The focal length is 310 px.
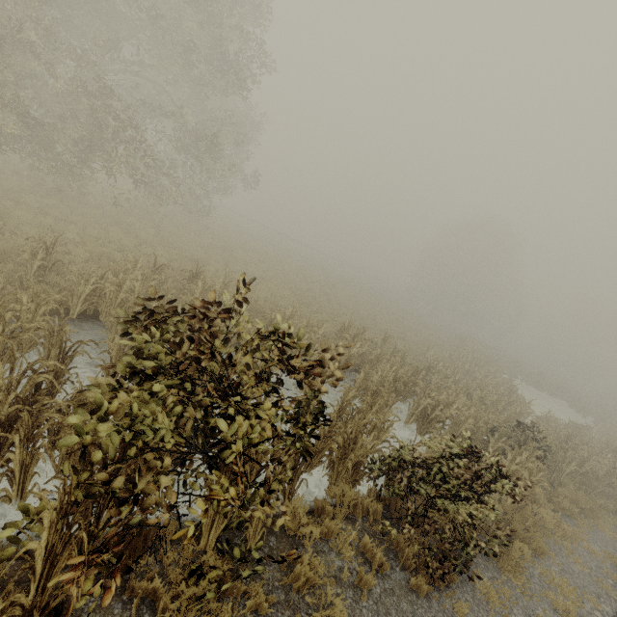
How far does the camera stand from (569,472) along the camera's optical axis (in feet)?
39.7

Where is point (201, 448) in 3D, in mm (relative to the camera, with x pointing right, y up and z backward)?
(-1539, -2027, -4457)

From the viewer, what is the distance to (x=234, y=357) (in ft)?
14.8

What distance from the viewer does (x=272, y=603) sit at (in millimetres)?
4234

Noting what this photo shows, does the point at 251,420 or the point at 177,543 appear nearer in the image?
the point at 251,420

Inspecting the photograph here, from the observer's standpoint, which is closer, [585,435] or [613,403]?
[585,435]

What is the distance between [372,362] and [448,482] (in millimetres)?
7812

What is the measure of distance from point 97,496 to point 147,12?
18122 mm

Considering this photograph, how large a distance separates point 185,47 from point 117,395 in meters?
18.4

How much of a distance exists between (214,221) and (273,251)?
731 cm

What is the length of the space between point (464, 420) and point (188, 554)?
404 inches

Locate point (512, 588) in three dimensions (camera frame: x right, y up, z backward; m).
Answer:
(4.28, -5.88, -6.48)

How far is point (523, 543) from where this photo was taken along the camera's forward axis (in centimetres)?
722

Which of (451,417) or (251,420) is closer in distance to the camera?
(251,420)

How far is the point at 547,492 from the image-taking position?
1073cm

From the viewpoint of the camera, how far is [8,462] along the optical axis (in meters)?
4.40

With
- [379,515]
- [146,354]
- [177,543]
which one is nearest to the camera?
[146,354]

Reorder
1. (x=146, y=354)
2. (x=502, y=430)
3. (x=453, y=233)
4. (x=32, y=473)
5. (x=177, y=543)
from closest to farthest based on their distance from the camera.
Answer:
(x=146, y=354) < (x=32, y=473) < (x=177, y=543) < (x=502, y=430) < (x=453, y=233)

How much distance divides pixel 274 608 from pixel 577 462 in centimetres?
1382

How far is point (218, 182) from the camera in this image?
2584 centimetres

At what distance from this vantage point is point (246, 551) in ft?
15.5
